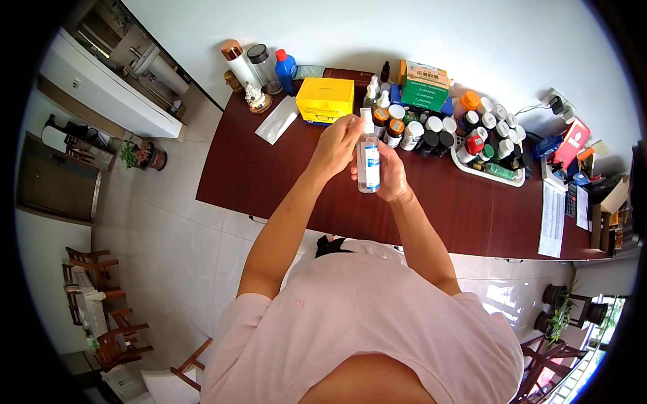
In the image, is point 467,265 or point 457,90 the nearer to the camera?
point 457,90

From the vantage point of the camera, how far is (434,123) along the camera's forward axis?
1.632 feet

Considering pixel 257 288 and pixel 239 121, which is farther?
pixel 239 121

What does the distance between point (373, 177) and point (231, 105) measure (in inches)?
25.15

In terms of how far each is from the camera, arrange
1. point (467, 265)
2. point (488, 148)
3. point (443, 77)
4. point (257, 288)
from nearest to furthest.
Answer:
point (257, 288) → point (443, 77) → point (488, 148) → point (467, 265)

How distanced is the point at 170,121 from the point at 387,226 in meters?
1.985

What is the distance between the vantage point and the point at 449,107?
48.6 centimetres

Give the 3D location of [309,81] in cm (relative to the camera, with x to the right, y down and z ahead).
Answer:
(-6.1, -31.6, 52.4)

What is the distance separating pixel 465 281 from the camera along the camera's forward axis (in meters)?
1.195

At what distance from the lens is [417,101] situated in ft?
1.542

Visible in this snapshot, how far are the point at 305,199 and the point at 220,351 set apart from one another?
24.4 cm

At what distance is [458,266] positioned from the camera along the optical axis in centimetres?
122.9

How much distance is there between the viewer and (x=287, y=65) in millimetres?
545

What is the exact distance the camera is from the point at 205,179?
2.045ft

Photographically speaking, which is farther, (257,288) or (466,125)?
(466,125)

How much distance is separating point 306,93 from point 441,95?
347 millimetres

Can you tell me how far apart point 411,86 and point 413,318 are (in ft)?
1.547

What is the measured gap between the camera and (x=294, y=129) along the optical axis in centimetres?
62.7

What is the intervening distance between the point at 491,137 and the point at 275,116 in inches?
27.57

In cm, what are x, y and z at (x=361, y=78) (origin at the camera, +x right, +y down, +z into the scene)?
(9.8, -36.5, 57.8)

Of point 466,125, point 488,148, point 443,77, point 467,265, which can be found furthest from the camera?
point 467,265

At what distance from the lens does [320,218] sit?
22.89 inches

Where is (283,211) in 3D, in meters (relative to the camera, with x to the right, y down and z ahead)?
(-0.070, 0.027, 0.306)
